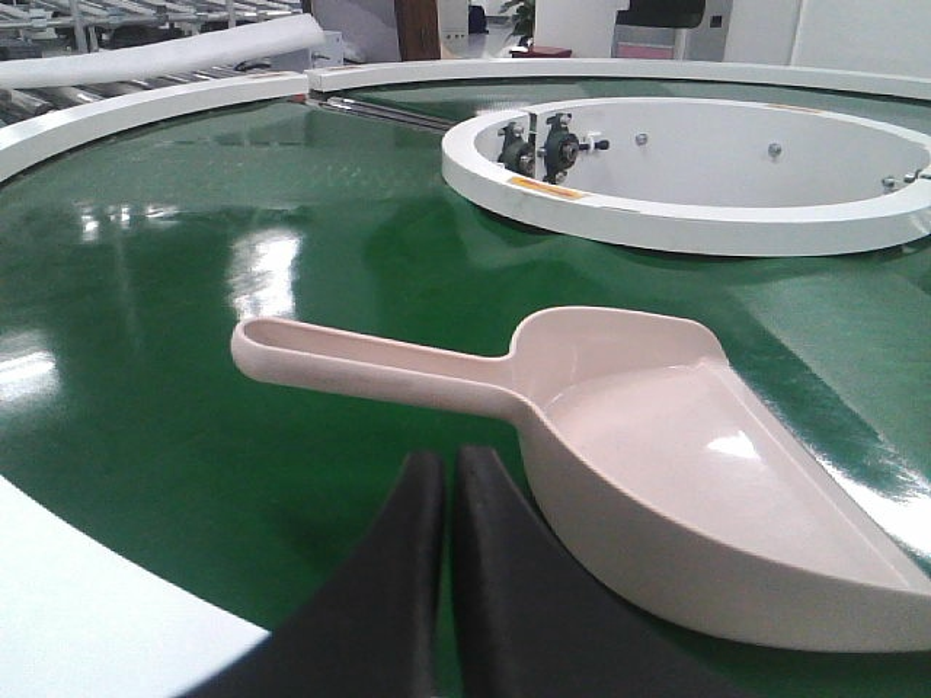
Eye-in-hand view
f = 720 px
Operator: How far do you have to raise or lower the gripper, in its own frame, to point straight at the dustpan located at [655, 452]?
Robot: Down: 12.9 centimeters
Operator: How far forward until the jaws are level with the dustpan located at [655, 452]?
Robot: 21.9 centimeters
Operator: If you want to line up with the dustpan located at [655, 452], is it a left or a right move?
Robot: Right
